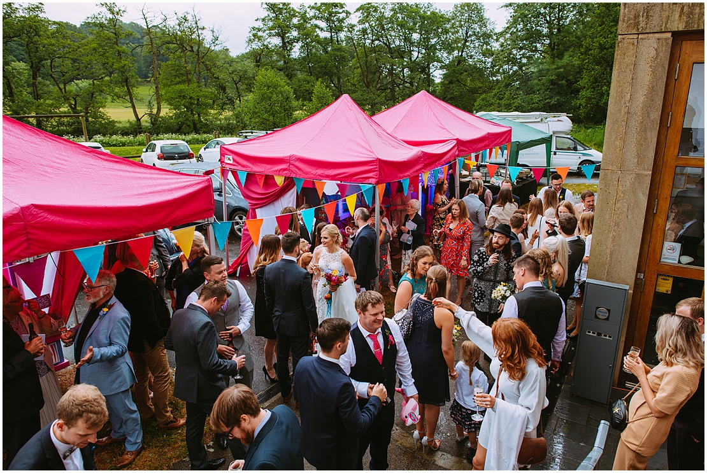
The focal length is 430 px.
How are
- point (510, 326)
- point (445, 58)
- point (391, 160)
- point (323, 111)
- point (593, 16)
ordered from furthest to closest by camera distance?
point (445, 58)
point (593, 16)
point (323, 111)
point (391, 160)
point (510, 326)

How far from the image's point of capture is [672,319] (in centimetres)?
295

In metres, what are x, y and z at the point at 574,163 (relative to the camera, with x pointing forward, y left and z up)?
(20.80, -10.73, 3.55)

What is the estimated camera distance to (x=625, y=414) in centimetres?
319

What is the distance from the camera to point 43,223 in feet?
10.8

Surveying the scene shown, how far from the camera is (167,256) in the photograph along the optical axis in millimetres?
5973

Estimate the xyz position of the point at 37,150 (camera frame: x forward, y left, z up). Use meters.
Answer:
(4.11, 3.03, 0.82)

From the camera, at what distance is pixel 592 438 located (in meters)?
4.25

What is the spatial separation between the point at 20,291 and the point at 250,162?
3.91 metres

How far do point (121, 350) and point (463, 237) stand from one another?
16.6 feet

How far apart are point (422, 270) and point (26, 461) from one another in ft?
10.8

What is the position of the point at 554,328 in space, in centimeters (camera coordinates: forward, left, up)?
(423, -198, -91)

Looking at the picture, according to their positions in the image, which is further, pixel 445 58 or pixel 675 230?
pixel 445 58

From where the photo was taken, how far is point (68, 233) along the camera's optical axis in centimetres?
344

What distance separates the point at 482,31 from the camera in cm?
4097

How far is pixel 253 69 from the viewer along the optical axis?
4059 cm

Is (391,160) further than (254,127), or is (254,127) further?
(254,127)

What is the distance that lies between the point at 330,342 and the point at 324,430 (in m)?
0.59

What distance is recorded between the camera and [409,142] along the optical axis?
9.33m

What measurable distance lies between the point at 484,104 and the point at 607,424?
36433 millimetres

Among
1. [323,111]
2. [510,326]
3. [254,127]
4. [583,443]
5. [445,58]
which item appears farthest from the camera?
[445,58]

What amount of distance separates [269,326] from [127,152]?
1201 inches

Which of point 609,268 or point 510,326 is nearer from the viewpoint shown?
point 510,326
